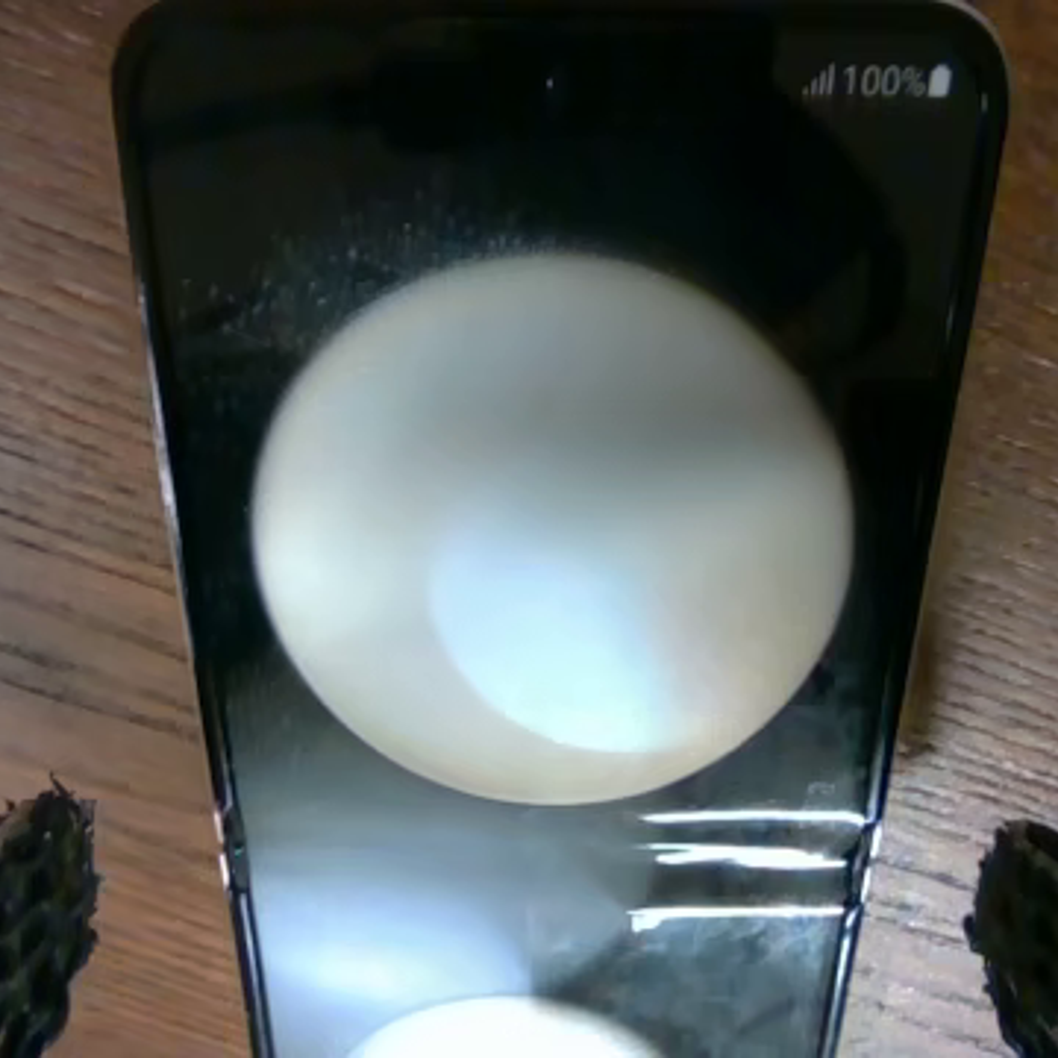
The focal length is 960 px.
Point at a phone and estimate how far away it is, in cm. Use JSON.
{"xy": [745, 145], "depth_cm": 8.0}
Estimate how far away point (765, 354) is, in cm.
8.4
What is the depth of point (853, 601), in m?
0.096
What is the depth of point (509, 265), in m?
0.083
